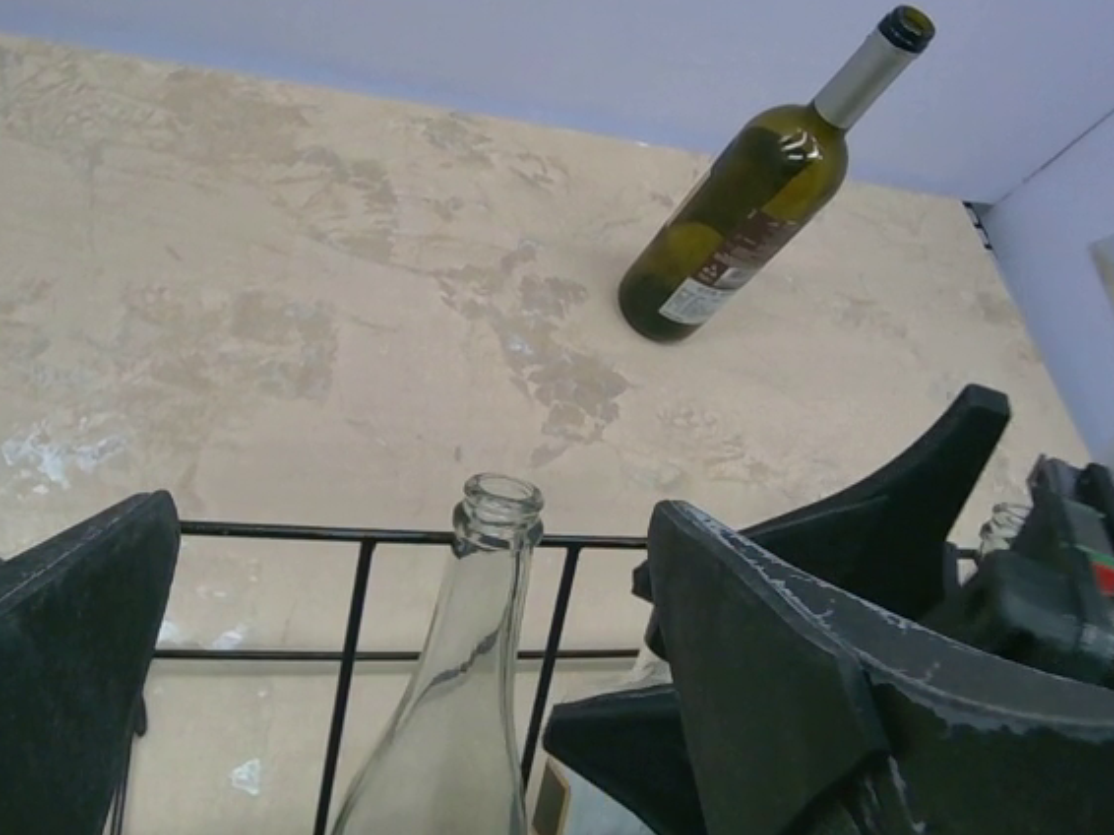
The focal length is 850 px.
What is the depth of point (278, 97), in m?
0.69
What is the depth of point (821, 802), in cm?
8.2
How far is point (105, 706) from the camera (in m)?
0.11
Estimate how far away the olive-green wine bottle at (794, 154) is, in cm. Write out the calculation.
Actual size ≈ 28.8 cm
Edges: (628, 321), (930, 19)
Apparent size = √((930 − 628)² + (321 − 19)²) = 427 px
Depth = focal length × actual size / apparent size = 850 × 28.8 / 427 = 57.3 cm
